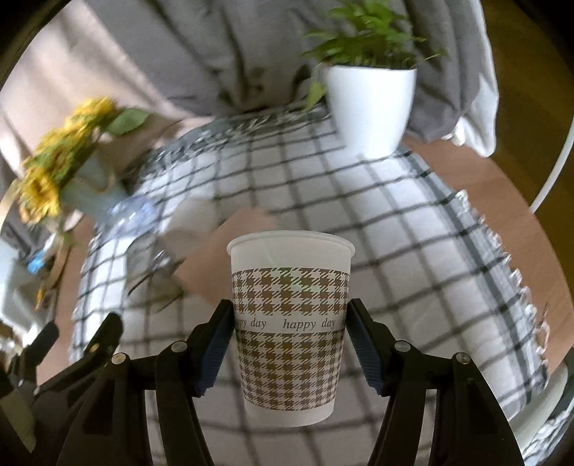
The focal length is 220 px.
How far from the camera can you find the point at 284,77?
324mm

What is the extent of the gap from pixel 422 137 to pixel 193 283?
1.433 feet

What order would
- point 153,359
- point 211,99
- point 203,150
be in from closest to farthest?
point 153,359 < point 211,99 < point 203,150

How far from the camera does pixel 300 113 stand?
1.330 feet

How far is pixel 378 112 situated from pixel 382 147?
0.070 m

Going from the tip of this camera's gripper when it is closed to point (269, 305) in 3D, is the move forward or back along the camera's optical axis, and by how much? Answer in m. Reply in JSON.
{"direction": "back", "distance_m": 0.043}

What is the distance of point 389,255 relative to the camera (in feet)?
0.744

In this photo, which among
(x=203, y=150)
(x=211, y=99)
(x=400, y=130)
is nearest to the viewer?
(x=400, y=130)

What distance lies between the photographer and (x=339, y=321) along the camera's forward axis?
0.095 meters

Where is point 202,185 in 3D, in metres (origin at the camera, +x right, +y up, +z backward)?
(-0.154, 0.107, -0.360)

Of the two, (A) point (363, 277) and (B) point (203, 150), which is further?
(B) point (203, 150)

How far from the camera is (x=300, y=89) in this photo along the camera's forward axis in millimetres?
380

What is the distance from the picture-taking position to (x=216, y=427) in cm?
16.0

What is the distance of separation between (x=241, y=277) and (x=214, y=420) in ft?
0.620

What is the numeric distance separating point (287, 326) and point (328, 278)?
1.03 inches

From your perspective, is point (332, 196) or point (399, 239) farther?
point (332, 196)

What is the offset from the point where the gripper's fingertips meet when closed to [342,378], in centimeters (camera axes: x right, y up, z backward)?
(4.8, -8.5, -4.3)

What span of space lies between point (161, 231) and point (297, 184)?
0.233 meters

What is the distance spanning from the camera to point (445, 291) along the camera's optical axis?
7.48 inches

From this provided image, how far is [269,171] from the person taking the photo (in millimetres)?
342

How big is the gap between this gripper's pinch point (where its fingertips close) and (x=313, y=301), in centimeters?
4.5

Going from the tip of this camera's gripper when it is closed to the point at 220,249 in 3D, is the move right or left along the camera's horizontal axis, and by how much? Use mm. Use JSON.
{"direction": "left", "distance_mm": 64}

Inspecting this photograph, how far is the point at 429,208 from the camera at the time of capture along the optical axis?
9.71 inches

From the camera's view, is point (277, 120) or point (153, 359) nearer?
point (153, 359)

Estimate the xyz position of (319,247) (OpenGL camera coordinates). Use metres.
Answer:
(0.012, -0.001, -0.090)

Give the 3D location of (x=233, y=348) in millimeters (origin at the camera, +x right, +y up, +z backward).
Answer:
(-59, -106, -207)

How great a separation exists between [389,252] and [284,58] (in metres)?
0.364
